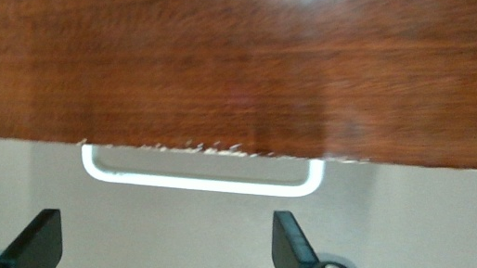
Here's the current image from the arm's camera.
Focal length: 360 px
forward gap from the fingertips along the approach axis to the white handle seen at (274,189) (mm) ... 75
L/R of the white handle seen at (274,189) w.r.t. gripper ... right
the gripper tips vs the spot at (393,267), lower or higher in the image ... higher
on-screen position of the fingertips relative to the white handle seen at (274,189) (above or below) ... below
